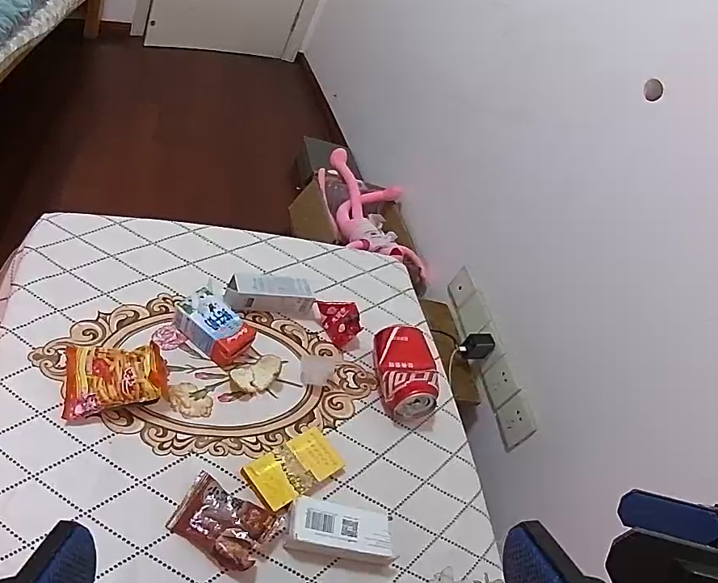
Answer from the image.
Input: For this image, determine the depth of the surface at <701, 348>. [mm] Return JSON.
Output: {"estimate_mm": 641}
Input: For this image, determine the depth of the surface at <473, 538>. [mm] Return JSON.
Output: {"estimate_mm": 510}
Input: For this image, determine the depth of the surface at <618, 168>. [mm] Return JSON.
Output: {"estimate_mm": 832}
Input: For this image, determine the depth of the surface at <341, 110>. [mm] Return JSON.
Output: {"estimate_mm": 2028}
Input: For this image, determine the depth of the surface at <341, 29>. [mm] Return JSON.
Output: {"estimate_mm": 2117}
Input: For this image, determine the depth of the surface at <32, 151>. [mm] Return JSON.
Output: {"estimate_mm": 1292}
